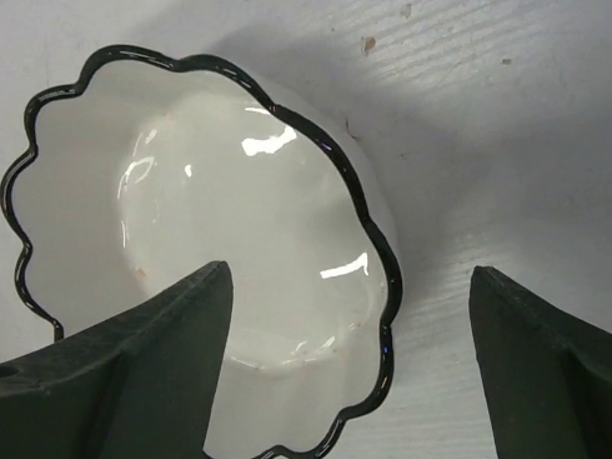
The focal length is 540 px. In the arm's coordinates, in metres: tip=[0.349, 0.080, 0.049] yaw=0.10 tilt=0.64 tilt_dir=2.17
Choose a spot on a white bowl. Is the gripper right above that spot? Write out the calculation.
White bowl: at (175, 175)
Where the gripper would land: (386, 233)
Offset right in the image: about -0.082 m
Offset up in the image: about 0.012 m
Image right, in the arm's axes = (cos(yaw), sin(yaw)) = (cos(0.10), sin(0.10)) = (0.995, 0.100)
Image up, in the arm's axes = (-sin(yaw), cos(yaw)) = (-0.100, 0.995)
Move = offset right * image right + offset up * image up = -0.082 * (0.995, 0.100) + 0.012 * (-0.100, 0.995) = (-0.083, 0.004) m
Target = tip + move = (0.349, 0.080) + (-0.083, 0.004) = (0.266, 0.084) m
Length of the move = sqrt((-0.083)^2 + 0.004^2) = 0.083 m
Lined up (within 0.02 m)? 0.083 >= 0.02, so no
